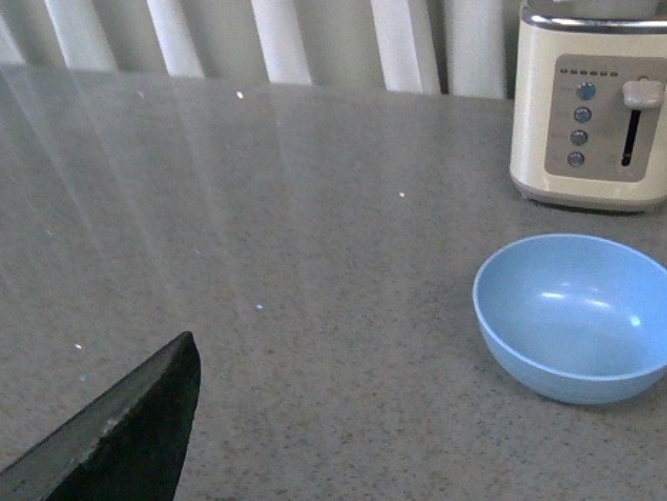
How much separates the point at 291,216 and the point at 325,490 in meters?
0.318

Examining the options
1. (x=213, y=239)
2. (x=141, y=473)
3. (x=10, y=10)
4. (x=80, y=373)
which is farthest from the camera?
(x=10, y=10)

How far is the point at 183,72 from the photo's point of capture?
0.902m

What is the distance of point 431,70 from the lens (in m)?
0.754

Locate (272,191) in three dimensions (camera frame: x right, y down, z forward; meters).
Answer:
(-0.067, -0.066, 0.642)

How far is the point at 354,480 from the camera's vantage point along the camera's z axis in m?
0.335

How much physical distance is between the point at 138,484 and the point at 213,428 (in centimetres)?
31.7

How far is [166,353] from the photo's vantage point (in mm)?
93

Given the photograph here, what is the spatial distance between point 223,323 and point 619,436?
301 millimetres

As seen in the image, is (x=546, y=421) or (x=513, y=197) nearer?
(x=546, y=421)

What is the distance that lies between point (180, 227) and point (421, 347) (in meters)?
0.303

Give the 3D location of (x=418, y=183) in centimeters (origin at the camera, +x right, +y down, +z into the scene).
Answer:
(9.3, -7.3, 61.5)

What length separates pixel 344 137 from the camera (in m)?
0.726

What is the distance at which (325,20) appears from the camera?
782 mm

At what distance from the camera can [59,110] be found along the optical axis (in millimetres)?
905

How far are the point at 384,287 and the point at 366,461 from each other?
0.553 feet

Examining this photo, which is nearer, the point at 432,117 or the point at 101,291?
the point at 101,291

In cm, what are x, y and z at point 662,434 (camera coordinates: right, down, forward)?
(19.6, 11.0, 32.8)

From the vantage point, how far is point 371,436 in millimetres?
360

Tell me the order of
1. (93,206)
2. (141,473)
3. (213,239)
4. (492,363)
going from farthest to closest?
1. (93,206)
2. (213,239)
3. (492,363)
4. (141,473)

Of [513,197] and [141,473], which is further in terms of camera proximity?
[513,197]

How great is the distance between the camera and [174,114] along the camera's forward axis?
829 millimetres

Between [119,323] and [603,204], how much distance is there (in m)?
0.435
